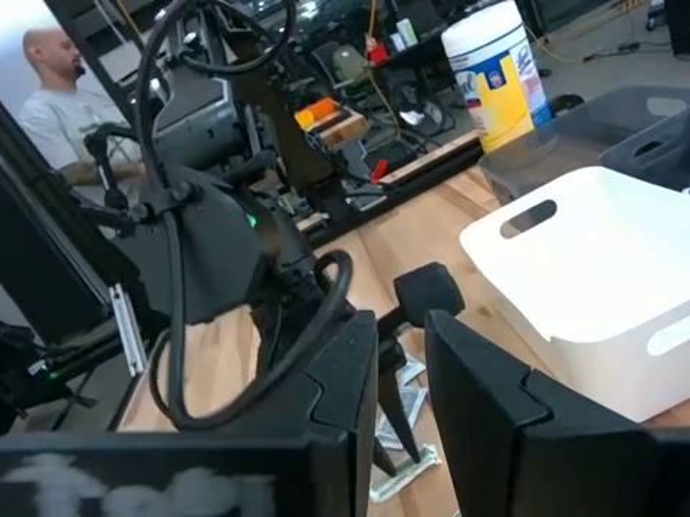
(1) which is nearer, the spot at pixel 505,105 or the spot at pixel 499,224
Solution: I'd say the spot at pixel 499,224.
(2) How far away does the spot at pixel 394,91 sit from the point where this was shot?
Solution: Close to 3698 mm.
(3) Please report the distance between the lens and the spot at pixel 26,262.
Solution: That's 2415 mm.
(4) Depth to the spot at pixel 168,223, please.
Solution: The camera is 229 mm from the spot at pixel 168,223.
(5) How far into the scene is the spot at pixel 429,435, counting from the camera?
Solution: Maybe 345 mm.
(6) the spot at pixel 201,309 further than 100 mm from cam
Solution: Yes.
(7) How far is the spot at pixel 499,224 away from the spot at pixel 505,105?
Solution: Roughly 299 mm in a straight line.
